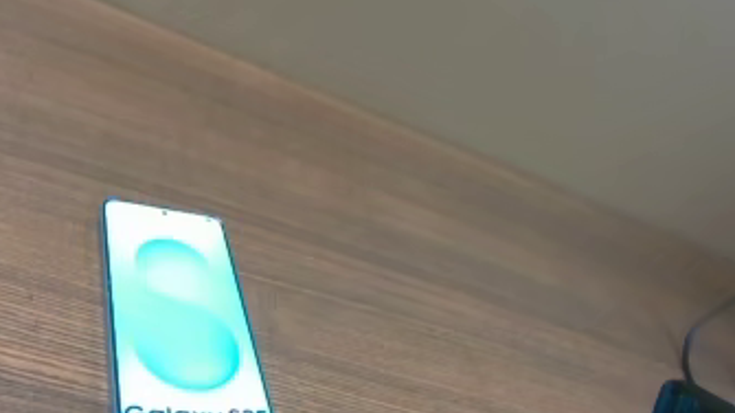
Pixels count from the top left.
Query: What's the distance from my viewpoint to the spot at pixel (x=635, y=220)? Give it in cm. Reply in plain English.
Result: Its depth is about 79.5 centimetres.
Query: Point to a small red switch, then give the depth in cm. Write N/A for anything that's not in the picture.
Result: N/A
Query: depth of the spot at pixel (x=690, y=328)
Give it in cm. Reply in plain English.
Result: 64.0 centimetres.
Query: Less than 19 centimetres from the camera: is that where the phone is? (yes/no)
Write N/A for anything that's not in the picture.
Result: no
